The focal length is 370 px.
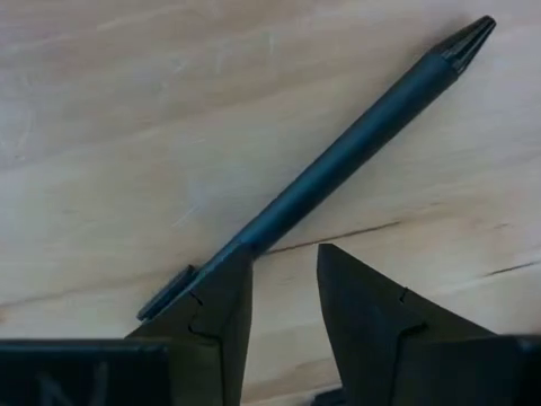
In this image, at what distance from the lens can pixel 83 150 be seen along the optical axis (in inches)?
3.80

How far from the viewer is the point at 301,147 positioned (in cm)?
10.1

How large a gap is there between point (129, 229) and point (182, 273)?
0.87 inches

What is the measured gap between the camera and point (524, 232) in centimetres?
12.5

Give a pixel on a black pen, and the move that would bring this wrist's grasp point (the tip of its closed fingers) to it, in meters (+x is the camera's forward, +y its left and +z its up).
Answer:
[316, 169], offset (-0.008, -0.006, 0.027)

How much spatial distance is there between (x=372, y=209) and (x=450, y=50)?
4.8 centimetres

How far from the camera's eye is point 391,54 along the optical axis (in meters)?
0.090

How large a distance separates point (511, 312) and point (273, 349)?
0.095 m

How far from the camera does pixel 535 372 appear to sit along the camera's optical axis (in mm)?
37

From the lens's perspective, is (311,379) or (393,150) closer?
(393,150)

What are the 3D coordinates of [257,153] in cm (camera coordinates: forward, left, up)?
(10.1, 0.4, 1.4)

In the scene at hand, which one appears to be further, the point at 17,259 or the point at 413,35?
the point at 17,259

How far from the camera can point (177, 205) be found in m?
0.108

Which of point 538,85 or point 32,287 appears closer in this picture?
point 538,85

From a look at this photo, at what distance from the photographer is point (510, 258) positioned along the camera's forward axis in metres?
0.131

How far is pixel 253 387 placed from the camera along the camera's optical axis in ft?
0.531

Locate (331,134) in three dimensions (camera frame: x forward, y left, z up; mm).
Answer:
(100, -17, 18)

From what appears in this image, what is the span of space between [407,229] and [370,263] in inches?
0.68
